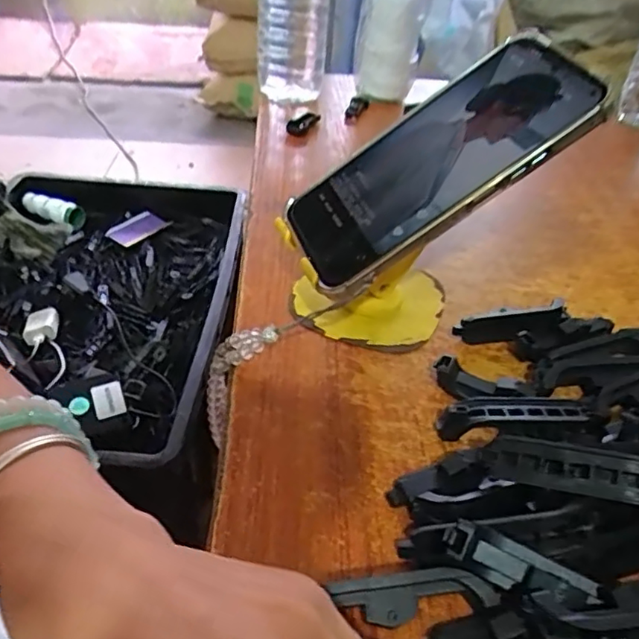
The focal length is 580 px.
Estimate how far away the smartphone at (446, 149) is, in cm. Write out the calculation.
Edges: (306, 258), (581, 65)
Actual span across the view ≈ 17.7 cm
Span in the image = √((581 − 306)² + (258 − 65)²) = 336 px
Distance = focal length × actual span ÷ span in the image = 580 × 17.7 ÷ 336 = 30.6 cm
